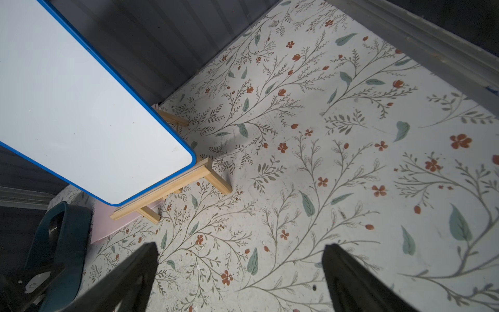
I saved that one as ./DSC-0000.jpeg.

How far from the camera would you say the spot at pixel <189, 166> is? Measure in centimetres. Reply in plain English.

Its depth is about 25.8 centimeters.

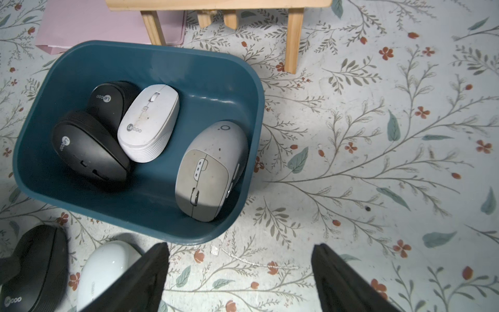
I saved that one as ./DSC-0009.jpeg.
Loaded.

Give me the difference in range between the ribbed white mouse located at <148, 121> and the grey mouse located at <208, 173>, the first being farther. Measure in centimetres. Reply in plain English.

About 3.4 centimeters further away.

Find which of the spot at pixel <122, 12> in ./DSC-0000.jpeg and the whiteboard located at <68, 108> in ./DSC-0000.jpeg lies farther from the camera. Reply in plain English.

It's the spot at pixel <122, 12> in ./DSC-0000.jpeg.

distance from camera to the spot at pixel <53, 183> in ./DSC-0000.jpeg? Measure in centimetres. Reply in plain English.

66.3 centimeters, roughly.

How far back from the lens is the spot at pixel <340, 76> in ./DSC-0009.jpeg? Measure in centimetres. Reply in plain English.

It's about 22.1 centimeters away.

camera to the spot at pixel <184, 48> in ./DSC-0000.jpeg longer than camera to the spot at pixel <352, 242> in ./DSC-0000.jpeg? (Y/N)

Y

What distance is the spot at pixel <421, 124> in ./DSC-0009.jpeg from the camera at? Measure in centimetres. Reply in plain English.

19.6 centimeters, roughly.

